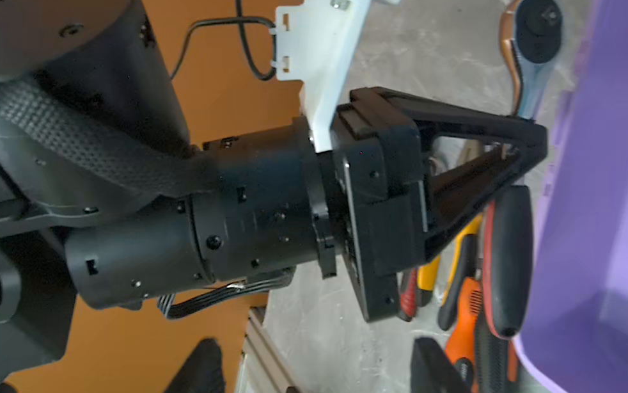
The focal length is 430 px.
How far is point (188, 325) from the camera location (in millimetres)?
806

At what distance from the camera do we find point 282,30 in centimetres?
17.2

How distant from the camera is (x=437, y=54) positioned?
0.457m

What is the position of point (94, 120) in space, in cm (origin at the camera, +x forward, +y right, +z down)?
(11.6, -6.0, -2.0)

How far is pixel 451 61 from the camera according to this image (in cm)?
43.6

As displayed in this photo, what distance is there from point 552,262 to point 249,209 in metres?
0.201

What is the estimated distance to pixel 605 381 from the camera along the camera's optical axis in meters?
0.260

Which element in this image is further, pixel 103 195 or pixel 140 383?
pixel 140 383

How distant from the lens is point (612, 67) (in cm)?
24.8

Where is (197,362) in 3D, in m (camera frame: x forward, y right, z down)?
(0.091, -0.023, 0.029)

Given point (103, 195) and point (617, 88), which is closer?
point (103, 195)

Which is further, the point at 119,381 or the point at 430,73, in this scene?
the point at 119,381

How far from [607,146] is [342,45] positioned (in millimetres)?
203

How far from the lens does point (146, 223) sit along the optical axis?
16.2 centimetres

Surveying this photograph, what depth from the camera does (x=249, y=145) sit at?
0.178 m

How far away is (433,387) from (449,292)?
325 millimetres

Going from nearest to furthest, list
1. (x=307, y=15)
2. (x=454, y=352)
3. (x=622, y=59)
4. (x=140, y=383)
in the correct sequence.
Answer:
(x=307, y=15)
(x=622, y=59)
(x=454, y=352)
(x=140, y=383)

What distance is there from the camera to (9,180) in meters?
0.134

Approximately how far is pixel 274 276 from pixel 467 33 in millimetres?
344

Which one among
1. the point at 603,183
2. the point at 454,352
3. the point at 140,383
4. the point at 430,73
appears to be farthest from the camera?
the point at 140,383

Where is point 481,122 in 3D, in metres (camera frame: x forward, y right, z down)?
(0.180, 0.071, -0.030)

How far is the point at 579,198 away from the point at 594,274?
0.177 ft

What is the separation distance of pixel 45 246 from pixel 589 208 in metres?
0.291
